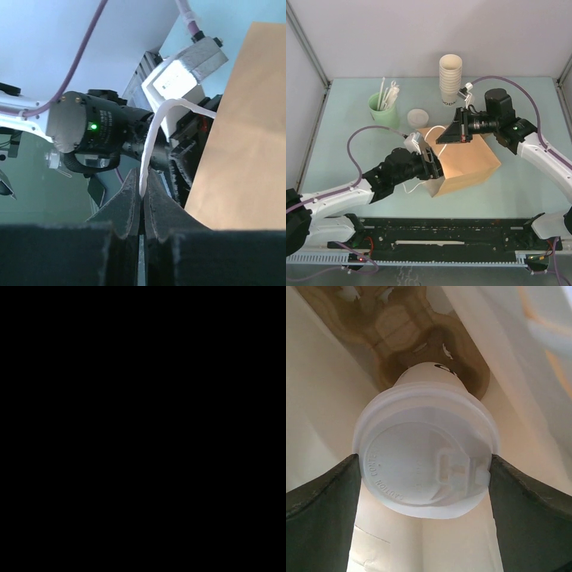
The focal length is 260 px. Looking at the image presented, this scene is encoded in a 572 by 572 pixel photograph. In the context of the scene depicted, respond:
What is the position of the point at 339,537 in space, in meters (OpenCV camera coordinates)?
(-0.038, 0.046, 0.107)

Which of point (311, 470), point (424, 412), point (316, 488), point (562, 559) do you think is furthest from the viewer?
point (311, 470)

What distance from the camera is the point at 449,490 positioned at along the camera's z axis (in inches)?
5.88

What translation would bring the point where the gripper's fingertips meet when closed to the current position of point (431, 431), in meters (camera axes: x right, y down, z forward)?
(0.003, -0.017, -0.013)

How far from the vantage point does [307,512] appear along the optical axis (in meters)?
0.079

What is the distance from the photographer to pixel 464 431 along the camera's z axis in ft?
0.441

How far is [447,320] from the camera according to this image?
8.66 inches

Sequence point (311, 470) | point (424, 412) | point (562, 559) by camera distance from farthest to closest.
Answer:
point (311, 470), point (424, 412), point (562, 559)

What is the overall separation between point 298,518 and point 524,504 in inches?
2.95

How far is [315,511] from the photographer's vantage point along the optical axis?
3.35 inches

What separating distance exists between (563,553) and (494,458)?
0.071m

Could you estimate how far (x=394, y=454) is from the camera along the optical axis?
0.144m

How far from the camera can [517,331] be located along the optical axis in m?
0.224

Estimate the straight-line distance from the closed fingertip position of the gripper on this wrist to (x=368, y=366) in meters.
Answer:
0.142

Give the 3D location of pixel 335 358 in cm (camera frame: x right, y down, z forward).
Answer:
(-9.0, -6.7, 24.5)

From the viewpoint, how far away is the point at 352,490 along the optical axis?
0.126 metres

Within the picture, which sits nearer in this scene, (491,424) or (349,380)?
(491,424)

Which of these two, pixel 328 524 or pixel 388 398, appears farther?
pixel 388 398

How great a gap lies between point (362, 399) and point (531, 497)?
0.207 m

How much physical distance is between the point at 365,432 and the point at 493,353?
0.148 meters

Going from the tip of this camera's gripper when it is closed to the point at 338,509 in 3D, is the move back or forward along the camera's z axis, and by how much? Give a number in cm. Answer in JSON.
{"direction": "back", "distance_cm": 4.3}

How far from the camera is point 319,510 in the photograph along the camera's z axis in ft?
0.288

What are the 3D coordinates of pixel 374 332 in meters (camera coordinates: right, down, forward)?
(-0.049, -0.086, 0.226)

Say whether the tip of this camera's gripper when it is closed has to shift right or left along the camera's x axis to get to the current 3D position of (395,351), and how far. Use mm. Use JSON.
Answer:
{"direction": "left", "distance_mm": 28}

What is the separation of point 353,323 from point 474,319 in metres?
0.105
